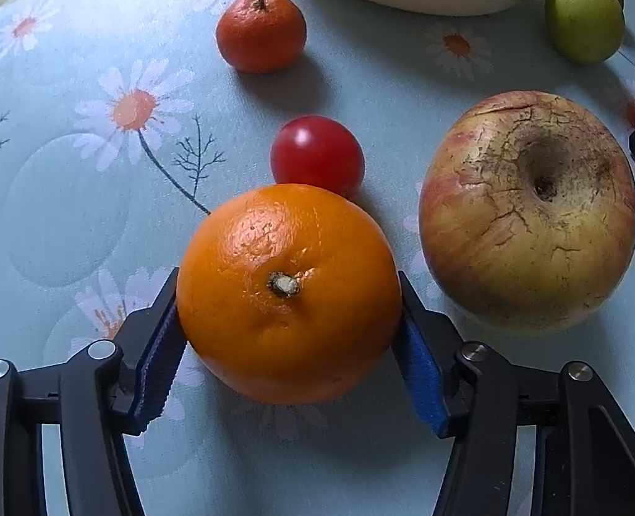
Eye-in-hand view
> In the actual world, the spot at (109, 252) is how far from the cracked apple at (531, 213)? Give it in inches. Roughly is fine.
5 inches
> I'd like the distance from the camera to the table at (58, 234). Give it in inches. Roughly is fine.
5 inches
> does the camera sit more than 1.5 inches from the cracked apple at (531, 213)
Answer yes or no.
yes
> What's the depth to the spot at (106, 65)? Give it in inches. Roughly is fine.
6 inches
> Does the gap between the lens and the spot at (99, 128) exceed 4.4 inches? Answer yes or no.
yes
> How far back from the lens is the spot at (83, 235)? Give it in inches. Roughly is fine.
5 inches
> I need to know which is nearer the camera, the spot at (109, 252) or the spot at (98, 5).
the spot at (109, 252)
